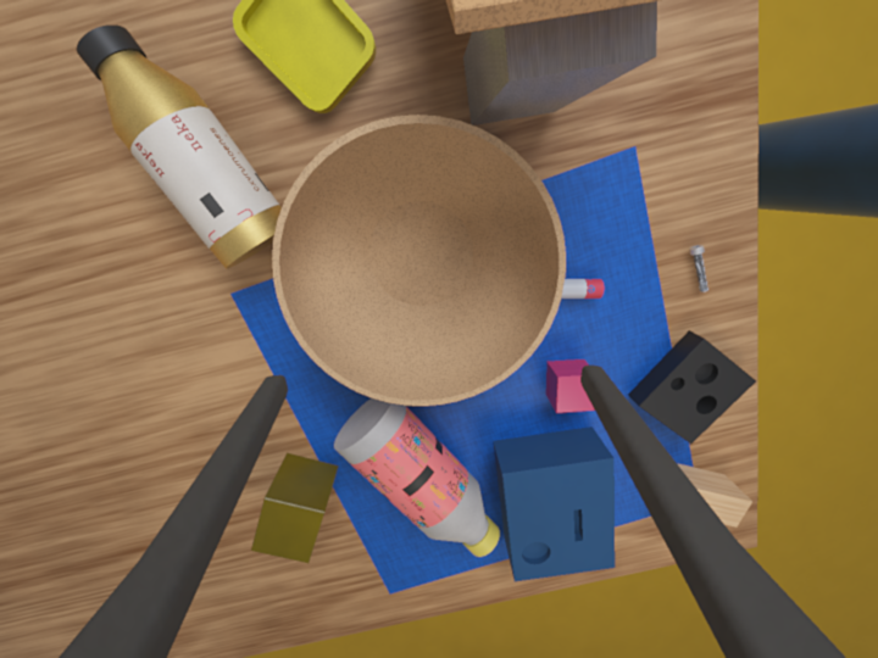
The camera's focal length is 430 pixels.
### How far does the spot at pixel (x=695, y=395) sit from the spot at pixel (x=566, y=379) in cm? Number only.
11.0

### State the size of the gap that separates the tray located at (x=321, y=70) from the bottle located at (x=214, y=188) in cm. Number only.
4.0

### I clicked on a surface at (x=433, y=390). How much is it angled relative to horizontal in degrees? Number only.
87

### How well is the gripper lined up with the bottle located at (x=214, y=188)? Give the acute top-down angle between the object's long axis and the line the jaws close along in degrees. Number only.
59

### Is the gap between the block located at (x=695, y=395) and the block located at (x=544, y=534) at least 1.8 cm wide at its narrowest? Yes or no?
yes

